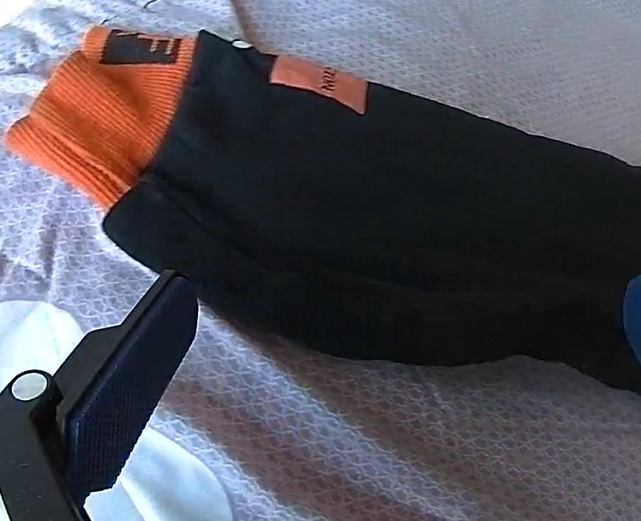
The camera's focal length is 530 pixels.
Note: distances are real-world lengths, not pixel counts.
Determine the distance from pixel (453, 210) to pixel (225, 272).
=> approx. 91mm
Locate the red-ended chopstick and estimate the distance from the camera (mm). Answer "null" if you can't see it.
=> null
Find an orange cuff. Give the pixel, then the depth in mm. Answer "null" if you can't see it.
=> (100, 110), 168mm
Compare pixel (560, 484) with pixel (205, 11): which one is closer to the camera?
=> pixel (560, 484)
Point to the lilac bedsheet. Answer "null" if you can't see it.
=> (494, 33)
